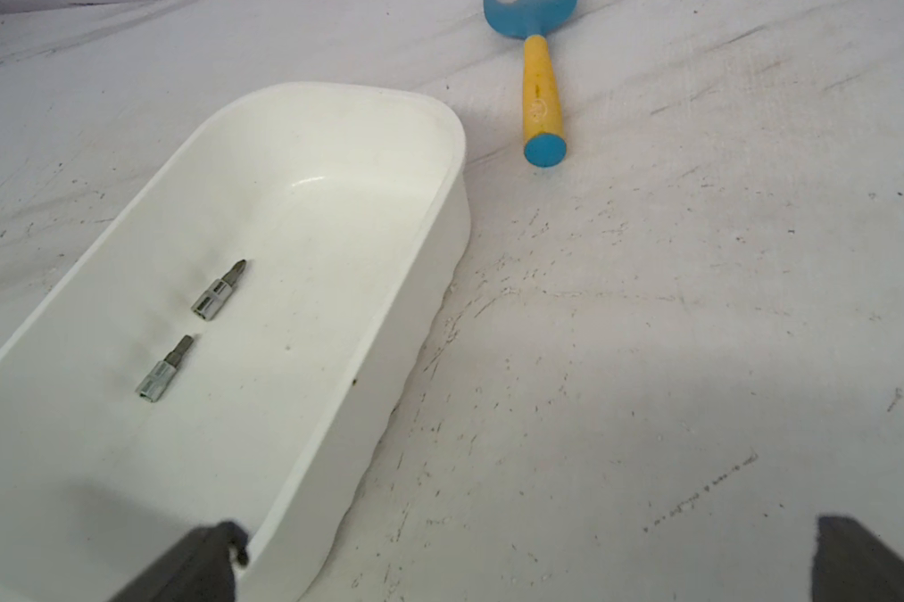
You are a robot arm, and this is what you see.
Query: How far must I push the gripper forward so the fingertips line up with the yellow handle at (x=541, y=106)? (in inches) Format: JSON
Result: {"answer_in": 11}
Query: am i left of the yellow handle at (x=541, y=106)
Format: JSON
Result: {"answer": true}
